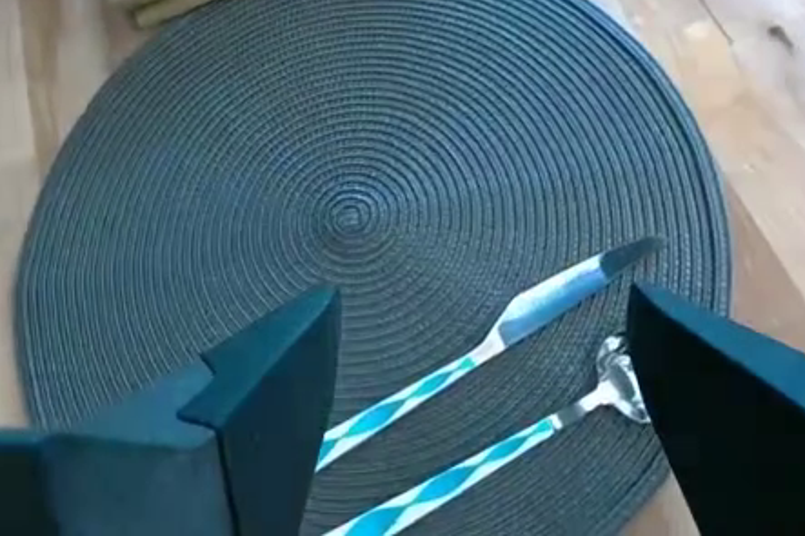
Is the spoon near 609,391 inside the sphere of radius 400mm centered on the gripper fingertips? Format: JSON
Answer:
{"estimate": true}
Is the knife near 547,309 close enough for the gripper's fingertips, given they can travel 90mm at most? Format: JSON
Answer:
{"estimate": false}
